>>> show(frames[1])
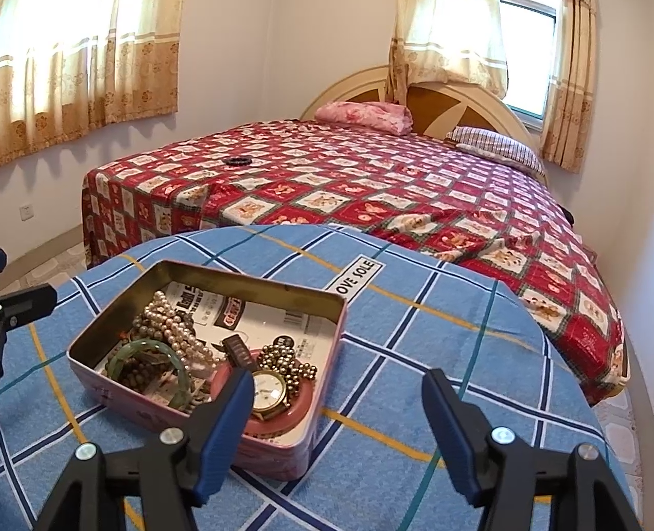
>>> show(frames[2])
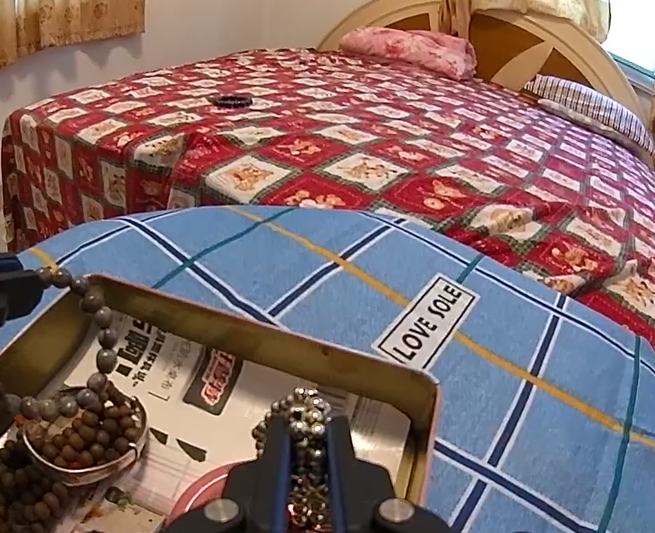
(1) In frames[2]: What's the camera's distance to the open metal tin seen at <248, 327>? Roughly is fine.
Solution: 20 centimeters
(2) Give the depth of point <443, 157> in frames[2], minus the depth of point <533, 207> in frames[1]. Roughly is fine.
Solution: -29 centimeters
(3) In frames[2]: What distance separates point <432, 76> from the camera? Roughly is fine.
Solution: 163 centimeters
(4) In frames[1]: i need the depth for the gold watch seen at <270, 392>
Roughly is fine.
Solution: 20 centimeters
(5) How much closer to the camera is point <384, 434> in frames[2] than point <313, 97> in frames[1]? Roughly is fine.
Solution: 219 centimeters
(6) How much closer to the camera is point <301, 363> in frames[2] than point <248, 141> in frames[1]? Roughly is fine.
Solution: 102 centimeters
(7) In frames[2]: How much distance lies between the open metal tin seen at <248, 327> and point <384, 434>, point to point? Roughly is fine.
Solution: 9 centimeters
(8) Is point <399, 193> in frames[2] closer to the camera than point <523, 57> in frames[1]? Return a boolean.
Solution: true
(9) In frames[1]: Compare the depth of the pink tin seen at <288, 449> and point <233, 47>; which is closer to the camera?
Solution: the pink tin seen at <288, 449>
